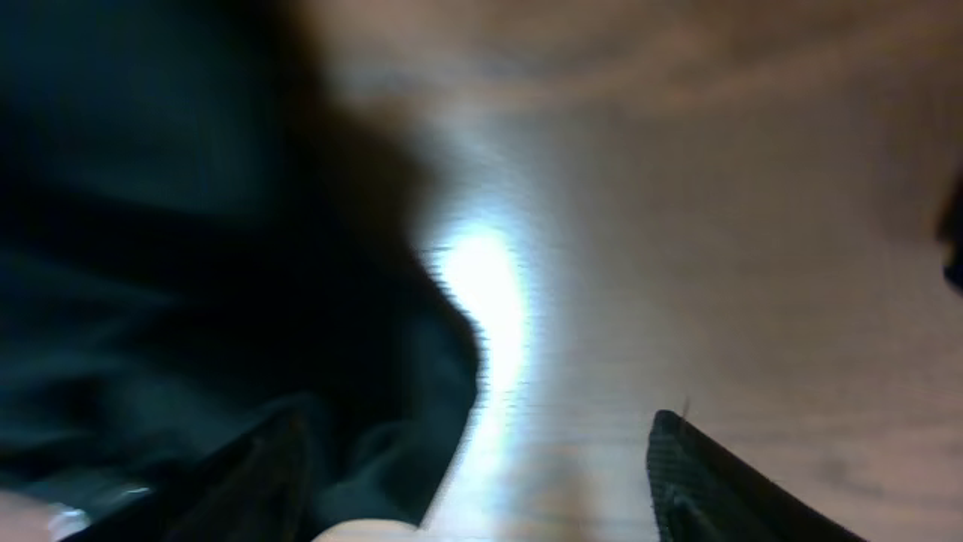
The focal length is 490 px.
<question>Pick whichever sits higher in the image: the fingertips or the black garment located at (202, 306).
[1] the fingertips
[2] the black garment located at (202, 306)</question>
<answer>[2]</answer>
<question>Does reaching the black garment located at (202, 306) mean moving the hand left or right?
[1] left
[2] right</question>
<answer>[1]</answer>
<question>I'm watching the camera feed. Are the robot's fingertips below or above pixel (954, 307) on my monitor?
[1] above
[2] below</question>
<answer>[2]</answer>
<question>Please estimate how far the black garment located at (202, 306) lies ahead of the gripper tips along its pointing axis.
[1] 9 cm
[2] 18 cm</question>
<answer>[1]</answer>
